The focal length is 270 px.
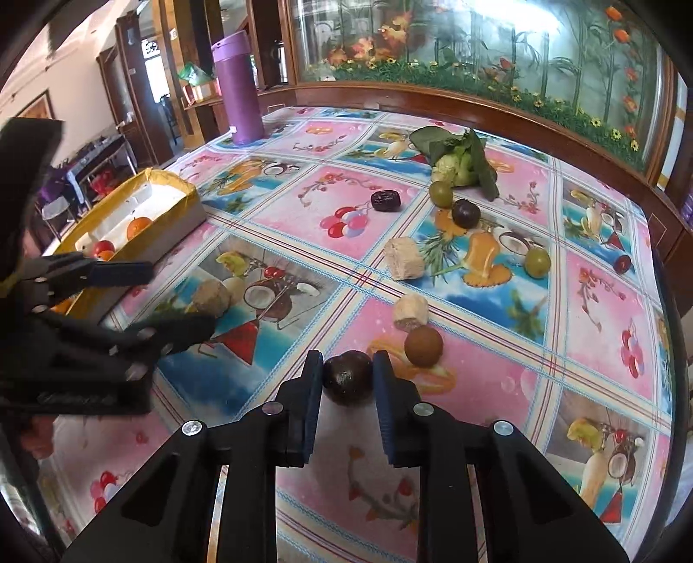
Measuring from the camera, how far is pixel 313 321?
16.6 cm

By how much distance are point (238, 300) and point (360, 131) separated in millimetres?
335

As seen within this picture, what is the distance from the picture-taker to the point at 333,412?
0.424ft

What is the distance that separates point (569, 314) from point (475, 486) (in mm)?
146

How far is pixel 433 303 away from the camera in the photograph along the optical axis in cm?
16.7

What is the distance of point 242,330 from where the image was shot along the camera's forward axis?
0.165 meters

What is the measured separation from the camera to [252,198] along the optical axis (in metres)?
0.270

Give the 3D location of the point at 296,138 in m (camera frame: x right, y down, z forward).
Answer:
(-0.081, -0.255, 0.393)

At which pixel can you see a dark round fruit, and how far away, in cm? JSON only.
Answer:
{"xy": [349, 379], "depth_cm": 11.8}

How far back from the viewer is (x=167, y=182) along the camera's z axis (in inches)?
10.61

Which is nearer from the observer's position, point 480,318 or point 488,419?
point 488,419

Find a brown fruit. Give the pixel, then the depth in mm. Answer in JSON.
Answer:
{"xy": [423, 347], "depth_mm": 128}

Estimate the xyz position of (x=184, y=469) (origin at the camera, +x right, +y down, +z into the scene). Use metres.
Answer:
(-0.040, 0.045, 0.046)

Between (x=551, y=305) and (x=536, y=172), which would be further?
(x=536, y=172)

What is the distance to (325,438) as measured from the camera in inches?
4.75

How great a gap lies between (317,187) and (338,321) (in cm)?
16.9

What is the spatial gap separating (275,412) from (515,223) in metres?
0.262

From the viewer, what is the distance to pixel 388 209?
0.229 meters

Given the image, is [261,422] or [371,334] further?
[371,334]
